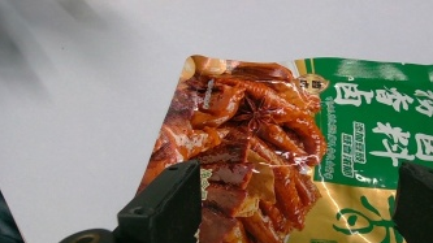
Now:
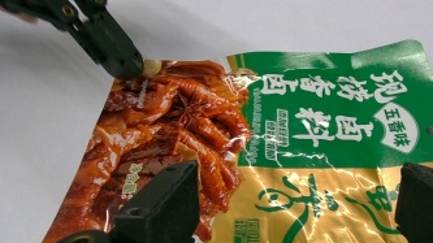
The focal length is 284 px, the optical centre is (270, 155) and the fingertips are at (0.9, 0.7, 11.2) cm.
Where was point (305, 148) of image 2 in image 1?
[384, 167]
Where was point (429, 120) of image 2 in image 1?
out of view
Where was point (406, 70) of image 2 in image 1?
out of view
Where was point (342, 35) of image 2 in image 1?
[416, 45]
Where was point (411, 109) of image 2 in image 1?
out of view
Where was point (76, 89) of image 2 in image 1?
[140, 88]
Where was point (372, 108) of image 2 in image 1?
out of view
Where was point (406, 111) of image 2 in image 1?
out of view
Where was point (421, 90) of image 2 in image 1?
out of view
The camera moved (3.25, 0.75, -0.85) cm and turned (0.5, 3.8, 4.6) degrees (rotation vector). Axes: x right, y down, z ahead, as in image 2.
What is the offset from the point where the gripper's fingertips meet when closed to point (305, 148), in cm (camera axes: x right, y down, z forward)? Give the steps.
Match in image 1: (384, 167)
Lens distortion: small
Corrected for the turn = (384, 167) rotated by (-0.5, -3.8, -4.6) degrees = (363, 161)
Parallax in x = 363 − 305 = 58 px
Pixels from centre = 363 − 270 = 93 px
Depth = (focal length × move right − pixels from centre × move ahead) / parallax = (284 × 3.25 − 93 × (-0.85)) / 58 = (923 − (-79.05)) / 58 = 1002.05 / 58 = 17.3 cm
Right of the camera = (x − centre x) × depth / focal length = (305 − 270) × 17.3 / 284 = 2.1 cm
Down from the camera = (y − centre y) × depth / focal length = (148 − 155) × 17.3 / 284 = -0.4 cm
From the fingertips = (right, down, depth) − fingertips = (2.1, -0.4, 17.3) − (0.9, 0.7, 11.2) = (1.2, -1.1, 6.1) cm
Between the fingers? no
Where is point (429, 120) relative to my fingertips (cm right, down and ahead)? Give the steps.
Match in image 1: out of view, so can't triangulate
Depth by eye ≈ 17.7 cm
Right of the camera = (x − centre x) × depth / focal length = (429 − 270) × 17.7 / 284 = 9.9 cm
Down from the camera = (y − centre y) × depth / focal length = (120 − 155) × 17.7 / 284 = -2.2 cm
From the fingertips = (right, down, depth) − fingertips = (9.9, -2.2, 17.7) − (0.9, 0.7, 11.2) = (9.0, -2.9, 6.5) cm
Between the fingers? no
